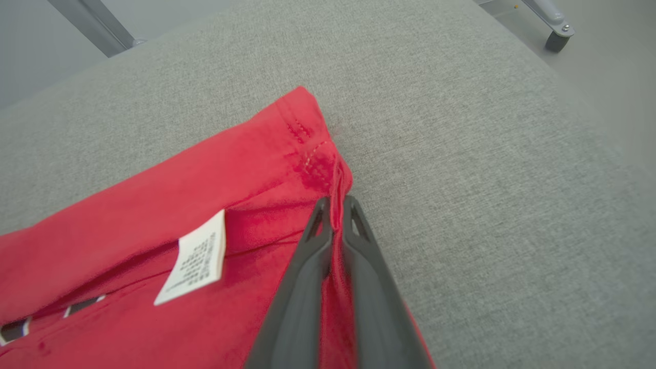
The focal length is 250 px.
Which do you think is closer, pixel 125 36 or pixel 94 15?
pixel 94 15

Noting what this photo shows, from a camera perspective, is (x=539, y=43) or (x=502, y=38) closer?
(x=502, y=38)

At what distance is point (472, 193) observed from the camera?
13.8 centimetres

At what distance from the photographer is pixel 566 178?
0.137 m

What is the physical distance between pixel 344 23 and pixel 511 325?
0.240 meters

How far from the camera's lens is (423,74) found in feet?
0.592

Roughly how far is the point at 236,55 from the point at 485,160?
0.686 feet

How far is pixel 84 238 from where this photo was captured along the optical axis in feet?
0.441

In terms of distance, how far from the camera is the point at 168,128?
0.188 metres

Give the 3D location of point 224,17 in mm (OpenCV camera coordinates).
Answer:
(-108, -172, 258)

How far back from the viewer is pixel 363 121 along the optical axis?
0.166m

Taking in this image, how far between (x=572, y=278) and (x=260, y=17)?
0.306m

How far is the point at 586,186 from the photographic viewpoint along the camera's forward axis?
0.442ft

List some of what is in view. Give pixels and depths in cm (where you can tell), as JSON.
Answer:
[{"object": "caster leg", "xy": [551, 25], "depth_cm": 60.7}, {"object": "garment", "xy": [154, 214]}]

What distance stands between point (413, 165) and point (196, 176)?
0.123 metres

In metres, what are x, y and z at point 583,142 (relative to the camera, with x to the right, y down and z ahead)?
(0.154, -0.025, 0.147)

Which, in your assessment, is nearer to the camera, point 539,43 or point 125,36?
point 125,36

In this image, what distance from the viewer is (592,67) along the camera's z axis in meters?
0.577
